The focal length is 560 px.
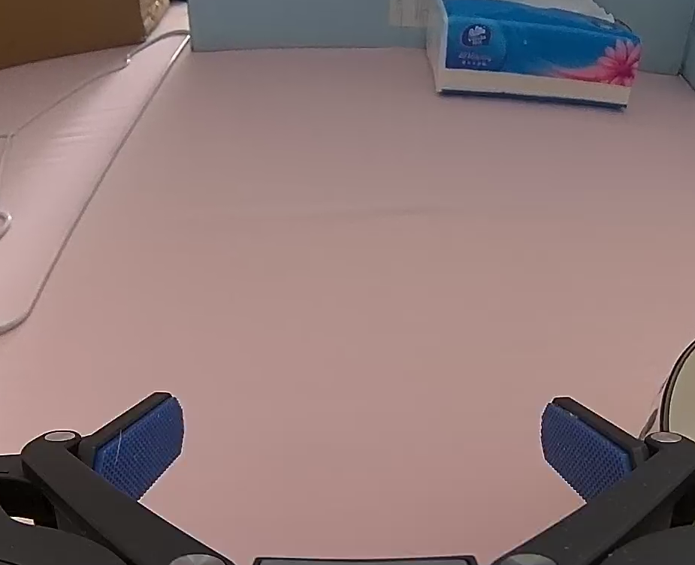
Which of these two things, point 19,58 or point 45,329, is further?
point 19,58

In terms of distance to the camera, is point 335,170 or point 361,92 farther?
point 361,92

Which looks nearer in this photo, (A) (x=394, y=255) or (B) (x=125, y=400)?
(B) (x=125, y=400)

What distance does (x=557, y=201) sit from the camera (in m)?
0.30

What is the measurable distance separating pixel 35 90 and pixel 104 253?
27.5 cm

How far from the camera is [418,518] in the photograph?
0.17 m

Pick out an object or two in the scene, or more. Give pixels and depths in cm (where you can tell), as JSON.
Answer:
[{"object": "blue tissue box", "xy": [536, 51], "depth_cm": 36.4}, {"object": "pink tabletop", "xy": [367, 258], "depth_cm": 26.6}, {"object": "white wire hanger", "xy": [14, 235]}]

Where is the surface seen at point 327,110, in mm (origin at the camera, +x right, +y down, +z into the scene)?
(-15, -120, 378)

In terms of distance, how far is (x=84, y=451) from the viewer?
91 millimetres

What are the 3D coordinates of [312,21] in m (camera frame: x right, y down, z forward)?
(-0.031, -0.227, 0.453)

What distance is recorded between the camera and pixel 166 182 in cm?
31.5

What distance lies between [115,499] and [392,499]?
12.2cm

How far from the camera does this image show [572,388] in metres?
0.21

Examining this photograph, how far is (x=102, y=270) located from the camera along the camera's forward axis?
26.0 centimetres

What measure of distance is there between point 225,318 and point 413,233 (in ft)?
0.34

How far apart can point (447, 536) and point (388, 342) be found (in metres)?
0.09

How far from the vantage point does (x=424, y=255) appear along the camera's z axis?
268mm

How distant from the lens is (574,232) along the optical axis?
0.922 ft
